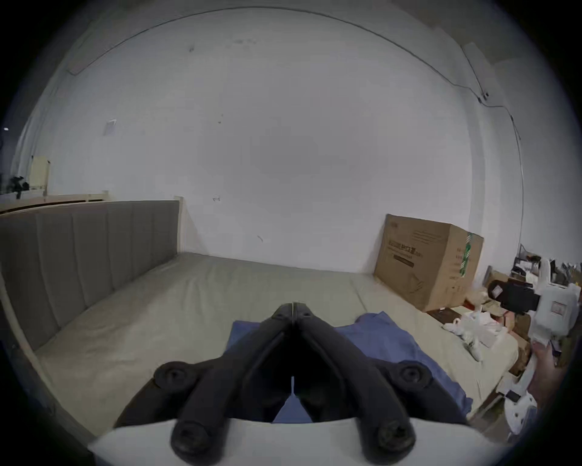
Question: Say the depth of point [334, 271].
Answer: Approximately 1.205 metres

Question: Say the depth of point [315, 209].
Answer: Approximately 1.154 metres

Question: Say the depth of point [362, 258].
Answer: Approximately 1.260 metres

Question: Say the depth of point [278, 248].
Answer: Approximately 1.174 metres

Question: Say the depth of point [425, 277].
Answer: Approximately 0.757 metres

Question: Say the depth of point [369, 98].
Answer: Approximately 1.006 metres

Question: Report the point-to-point distance between point [420, 282] and point [425, 277].
Answer: Approximately 0.044 metres

